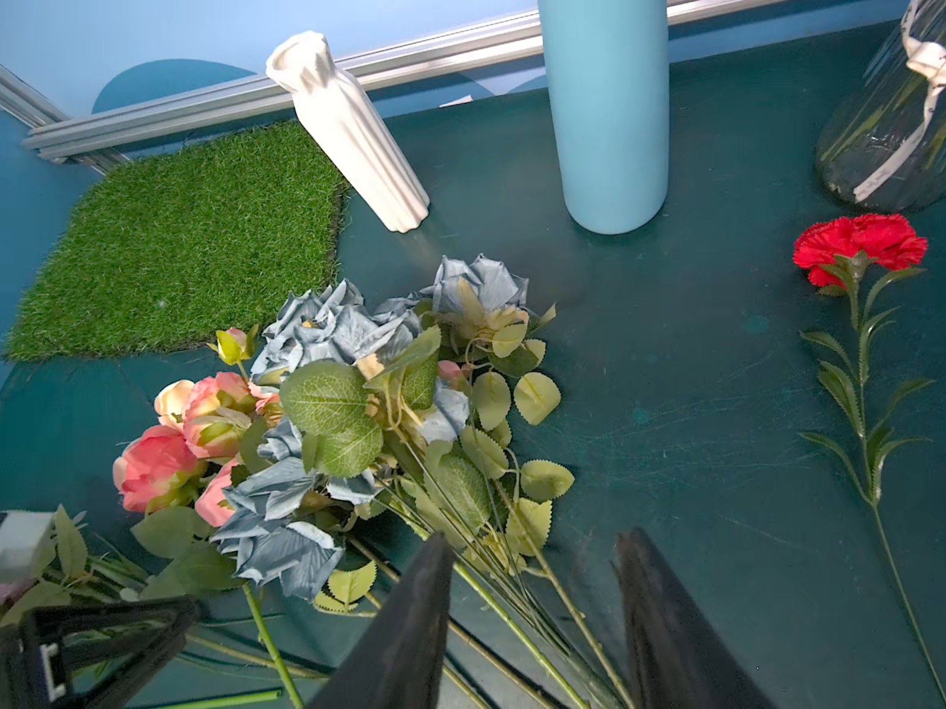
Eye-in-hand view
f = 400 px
Operator: If you slide a card upward over the picture from the bottom, which of the blue vase or the red carnation disappears sooner?
[a] the blue vase
[b] the red carnation
Robot: [b]
Operator: Starting a slow upward pan at the bottom of the picture, which would a viewer see before the other: the red carnation or the blue vase?
[a] the blue vase
[b] the red carnation
Robot: [b]
Operator: To group a napkin with the red carnation, which side of the photo, right or left, should it be placed on?
[a] right
[b] left
Robot: [a]
Operator: To crop this photo so the red carnation is cut out but the blue vase stays in, which side should be trimmed: left or right?
[a] left
[b] right
Robot: [b]
Operator: Swiping the blue vase away from the gripper: left or right, from the camera's view?
[a] right
[b] left
Robot: [a]
